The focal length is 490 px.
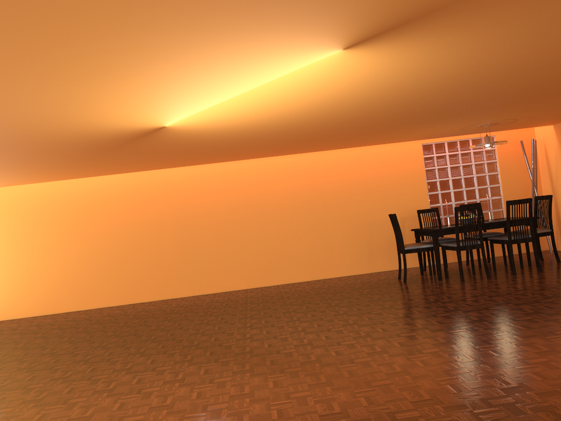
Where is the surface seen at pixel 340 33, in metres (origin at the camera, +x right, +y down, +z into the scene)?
(0.28, -0.82, 2.25)

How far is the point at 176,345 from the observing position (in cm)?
387

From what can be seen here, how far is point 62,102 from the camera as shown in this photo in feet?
9.21

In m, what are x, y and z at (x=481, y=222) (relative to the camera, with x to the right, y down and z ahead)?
(2.33, 0.14, 5.62)

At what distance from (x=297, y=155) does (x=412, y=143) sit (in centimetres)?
164

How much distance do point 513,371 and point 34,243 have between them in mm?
6060

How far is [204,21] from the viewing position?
193 cm

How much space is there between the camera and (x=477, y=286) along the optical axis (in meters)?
4.82

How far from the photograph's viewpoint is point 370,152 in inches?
269

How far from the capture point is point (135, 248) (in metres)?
6.60

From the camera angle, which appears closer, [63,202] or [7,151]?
[7,151]

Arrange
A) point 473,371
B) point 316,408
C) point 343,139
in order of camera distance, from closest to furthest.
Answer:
point 316,408 < point 473,371 < point 343,139

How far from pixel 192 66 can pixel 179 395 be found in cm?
176

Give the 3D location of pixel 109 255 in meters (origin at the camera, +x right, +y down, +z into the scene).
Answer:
(-2.32, 0.60, 6.57)

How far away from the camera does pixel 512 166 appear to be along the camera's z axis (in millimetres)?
6949

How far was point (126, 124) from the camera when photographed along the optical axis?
3523 mm

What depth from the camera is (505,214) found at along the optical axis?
6.93m

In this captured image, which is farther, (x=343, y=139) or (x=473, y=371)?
(x=343, y=139)

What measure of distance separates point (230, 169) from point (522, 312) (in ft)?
13.7

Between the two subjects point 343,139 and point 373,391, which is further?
point 343,139

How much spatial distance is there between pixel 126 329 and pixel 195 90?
288 cm

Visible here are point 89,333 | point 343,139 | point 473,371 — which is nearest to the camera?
point 473,371

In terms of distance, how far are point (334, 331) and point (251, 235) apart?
3155 millimetres
